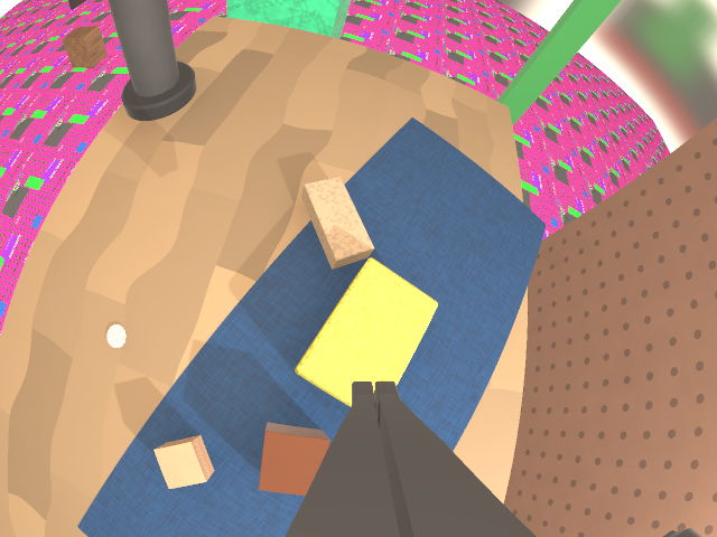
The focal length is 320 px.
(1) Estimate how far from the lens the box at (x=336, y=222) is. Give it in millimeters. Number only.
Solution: 249
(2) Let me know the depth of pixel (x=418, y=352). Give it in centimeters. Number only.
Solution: 25.1
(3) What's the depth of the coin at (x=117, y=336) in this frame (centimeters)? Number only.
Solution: 19.1
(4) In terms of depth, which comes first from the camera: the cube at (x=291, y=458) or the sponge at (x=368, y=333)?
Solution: cube
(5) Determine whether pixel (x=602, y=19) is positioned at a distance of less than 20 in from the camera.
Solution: no
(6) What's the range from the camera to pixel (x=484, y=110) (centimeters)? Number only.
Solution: 40.1
